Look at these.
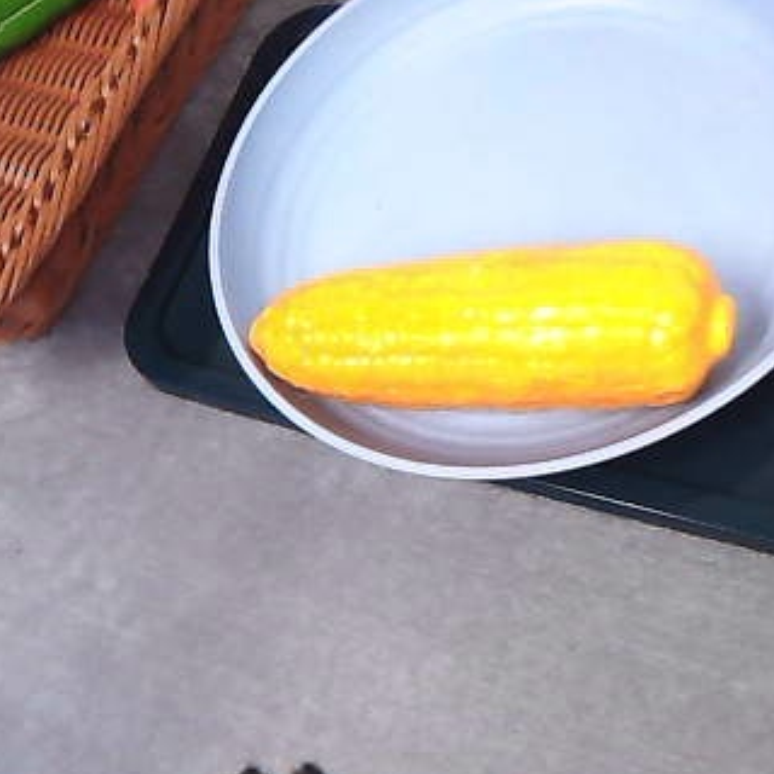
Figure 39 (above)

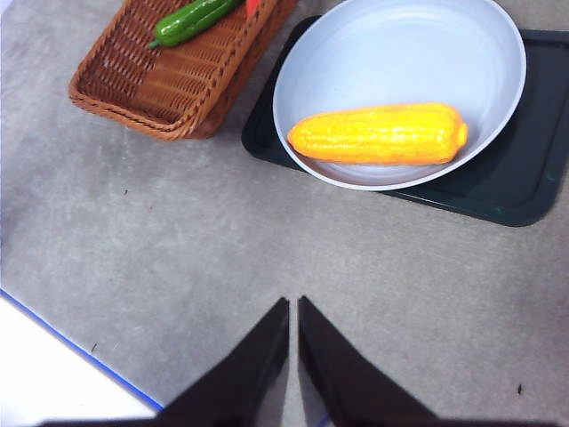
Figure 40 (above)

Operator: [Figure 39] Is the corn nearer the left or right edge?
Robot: right
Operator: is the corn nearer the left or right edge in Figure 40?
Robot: right
